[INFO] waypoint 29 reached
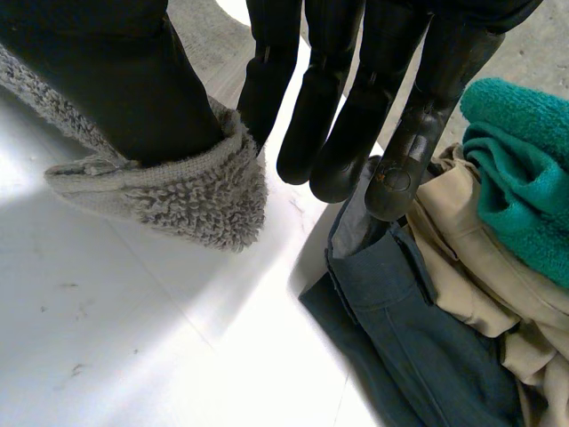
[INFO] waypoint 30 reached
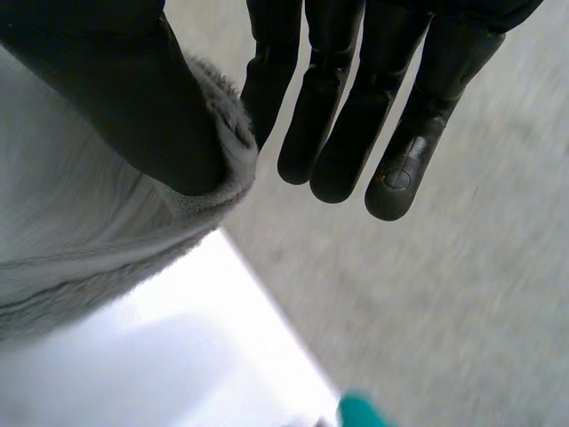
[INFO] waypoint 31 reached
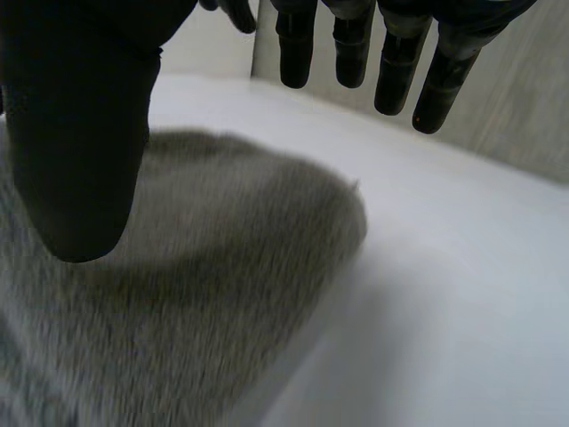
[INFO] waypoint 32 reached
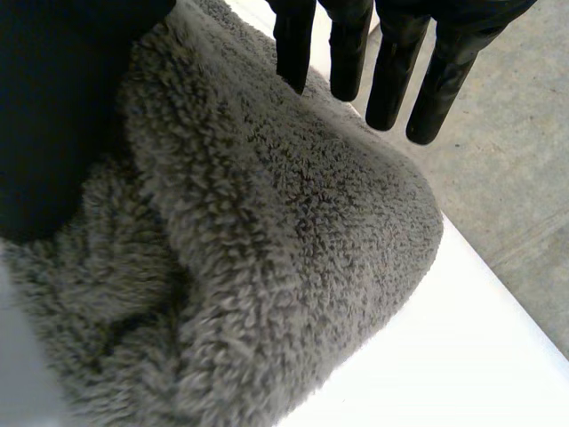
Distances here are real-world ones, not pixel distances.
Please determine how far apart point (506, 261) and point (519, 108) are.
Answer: 26.7 centimetres
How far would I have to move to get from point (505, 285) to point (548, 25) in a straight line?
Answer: 45.2 centimetres
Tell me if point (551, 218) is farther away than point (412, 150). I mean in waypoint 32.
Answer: no
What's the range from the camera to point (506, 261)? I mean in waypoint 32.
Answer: 58.6 centimetres
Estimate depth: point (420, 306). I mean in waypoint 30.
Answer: 64.8 centimetres
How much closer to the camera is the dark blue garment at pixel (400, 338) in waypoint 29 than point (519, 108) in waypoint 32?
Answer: 39.7 centimetres
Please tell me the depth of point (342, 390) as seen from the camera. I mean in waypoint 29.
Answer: 23.9 centimetres
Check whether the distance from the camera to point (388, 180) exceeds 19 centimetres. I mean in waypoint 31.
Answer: yes
